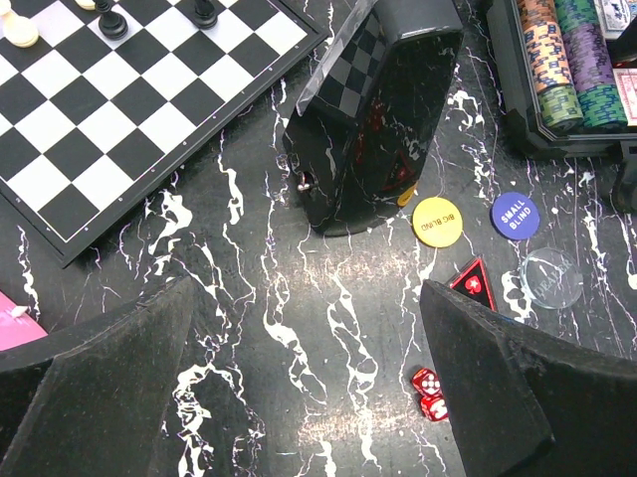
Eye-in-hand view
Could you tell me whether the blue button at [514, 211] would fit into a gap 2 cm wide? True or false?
False
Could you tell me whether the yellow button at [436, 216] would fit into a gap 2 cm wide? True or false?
False
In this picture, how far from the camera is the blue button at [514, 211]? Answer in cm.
37.3 cm from the camera.
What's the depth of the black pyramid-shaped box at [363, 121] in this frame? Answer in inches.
Approximately 8.5 in.
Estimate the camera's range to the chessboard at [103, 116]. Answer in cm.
Approximately 33.3 cm.
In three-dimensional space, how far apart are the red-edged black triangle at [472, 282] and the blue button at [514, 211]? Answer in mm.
Close to 86 mm.
